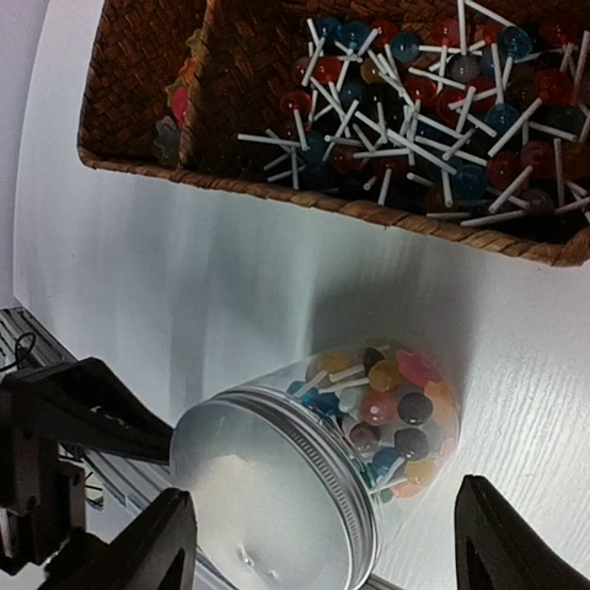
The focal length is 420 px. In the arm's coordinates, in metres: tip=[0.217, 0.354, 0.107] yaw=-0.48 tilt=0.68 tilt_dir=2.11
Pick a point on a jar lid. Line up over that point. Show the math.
Jar lid: at (283, 507)
Spot straight below the gripper: (365, 466)
Error right in the picture: about -0.019 m
Error up in the picture: about -0.013 m
Picture right, in the arm's axes = (cos(yaw), sin(yaw)) = (cos(-0.48), sin(-0.48)) = (0.887, -0.462)
Picture up, in the arm's axes = (-sin(yaw), cos(yaw)) = (0.462, 0.887)
Move = error right * picture right + error up * picture up = -0.019 * (0.887, -0.462) + (-0.013) * (0.462, 0.887) = (-0.023, -0.003) m
Target = tip + move = (0.217, 0.354) + (-0.023, -0.003) = (0.194, 0.351) m
Distance to move = sqrt((-0.023)^2 + (-0.003)^2) = 0.023 m
Lined up before moving (within 0.02 m)? 0.023 >= 0.02, so no
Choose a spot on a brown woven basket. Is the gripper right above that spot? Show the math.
Brown woven basket: at (253, 39)
Spot straight below the gripper: (365, 466)
Error right in the picture: about -0.071 m
Error up in the picture: about 0.157 m
Picture right, in the arm's axes = (cos(yaw), sin(yaw)) = (cos(-0.48), sin(-0.48)) = (0.887, -0.462)
Picture up, in the arm's axes = (-sin(yaw), cos(yaw)) = (0.462, 0.887)
Move = error right * picture right + error up * picture up = -0.071 * (0.887, -0.462) + 0.157 * (0.462, 0.887) = (0.010, 0.172) m
Target = tip + move = (0.217, 0.354) + (0.010, 0.172) = (0.227, 0.526) m
Distance to move = sqrt(0.010^2 + 0.172^2) = 0.172 m
Lined up (within 0.02 m)? 0.172 >= 0.02, so no
